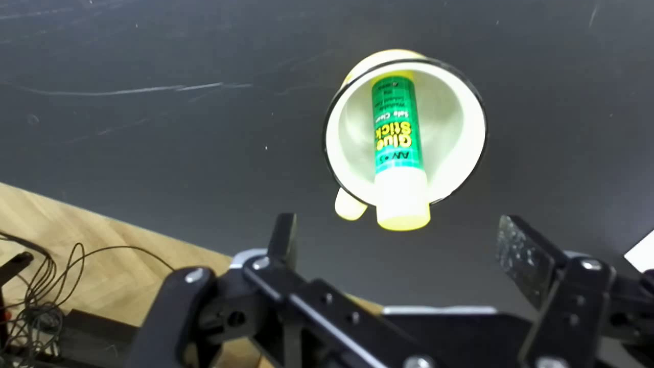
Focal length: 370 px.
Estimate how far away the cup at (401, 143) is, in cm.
20.5
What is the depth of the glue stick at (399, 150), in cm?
21.7
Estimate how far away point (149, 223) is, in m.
0.37
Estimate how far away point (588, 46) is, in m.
0.27
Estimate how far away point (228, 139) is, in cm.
32.1
